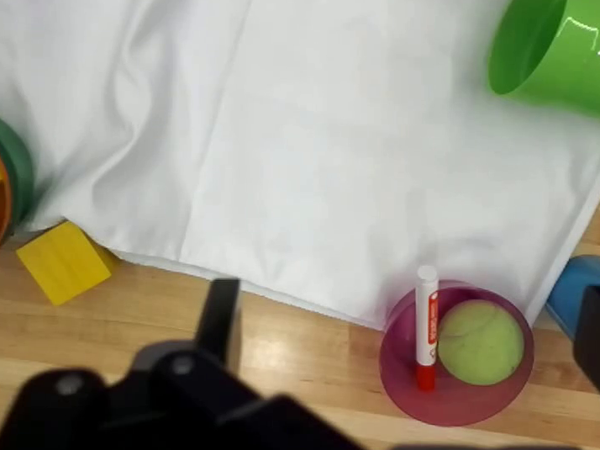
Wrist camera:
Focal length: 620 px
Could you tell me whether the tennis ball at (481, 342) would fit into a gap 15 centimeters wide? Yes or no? Yes.
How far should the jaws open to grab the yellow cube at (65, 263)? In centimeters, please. 5.4
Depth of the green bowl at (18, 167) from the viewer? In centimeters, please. 42.7
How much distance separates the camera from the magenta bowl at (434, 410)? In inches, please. 19.5
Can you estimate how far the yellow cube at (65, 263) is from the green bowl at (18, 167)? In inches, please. 3.0
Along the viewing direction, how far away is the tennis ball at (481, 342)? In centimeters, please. 46.1
